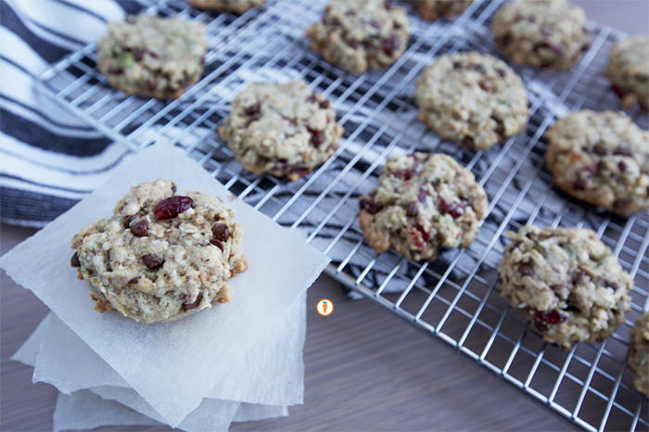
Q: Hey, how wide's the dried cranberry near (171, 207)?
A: roughly 0.007 m
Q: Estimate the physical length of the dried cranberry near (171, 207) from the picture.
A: roughly 0.015 m
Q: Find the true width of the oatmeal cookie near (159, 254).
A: roughly 0.060 m
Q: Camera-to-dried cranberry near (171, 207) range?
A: roughly 0.219 m
